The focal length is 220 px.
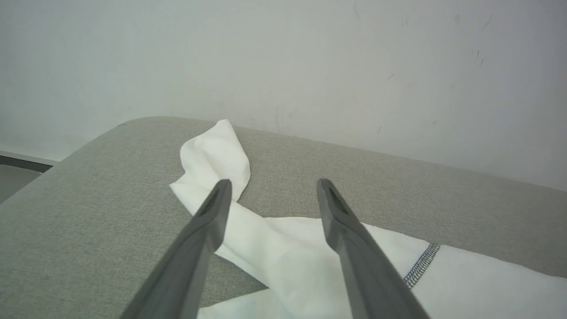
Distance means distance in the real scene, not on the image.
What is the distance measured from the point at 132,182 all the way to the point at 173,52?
1.261 ft

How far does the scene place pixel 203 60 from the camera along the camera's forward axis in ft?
1.64

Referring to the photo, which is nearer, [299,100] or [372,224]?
[372,224]

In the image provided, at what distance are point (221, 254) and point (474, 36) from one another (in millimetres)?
614

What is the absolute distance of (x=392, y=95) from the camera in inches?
19.86

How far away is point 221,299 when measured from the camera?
0.17 meters

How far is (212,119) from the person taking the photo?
58.7 centimetres

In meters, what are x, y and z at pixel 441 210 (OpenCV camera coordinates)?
(0.216, 0.056, 0.286)

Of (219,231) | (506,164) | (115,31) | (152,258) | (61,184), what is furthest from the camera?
(506,164)

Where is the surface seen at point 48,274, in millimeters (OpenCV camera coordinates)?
(-186, 83, 160)

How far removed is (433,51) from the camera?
0.44m

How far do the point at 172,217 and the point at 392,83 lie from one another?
51.7 cm

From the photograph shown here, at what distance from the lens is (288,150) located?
363 mm

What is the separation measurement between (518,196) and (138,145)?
0.65 meters

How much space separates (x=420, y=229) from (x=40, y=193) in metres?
0.44

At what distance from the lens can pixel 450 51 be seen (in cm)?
44.0

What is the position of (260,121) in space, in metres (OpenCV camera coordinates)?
(-0.060, -0.129, 0.578)

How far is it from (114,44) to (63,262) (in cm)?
54.5

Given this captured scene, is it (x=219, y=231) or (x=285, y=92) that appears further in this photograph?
(x=285, y=92)

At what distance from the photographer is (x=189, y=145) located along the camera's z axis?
30.1 centimetres

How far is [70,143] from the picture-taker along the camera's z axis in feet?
2.25

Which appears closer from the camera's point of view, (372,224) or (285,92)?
(372,224)

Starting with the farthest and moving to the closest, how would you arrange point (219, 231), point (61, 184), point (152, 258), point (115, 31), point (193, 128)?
point (115, 31), point (193, 128), point (61, 184), point (152, 258), point (219, 231)
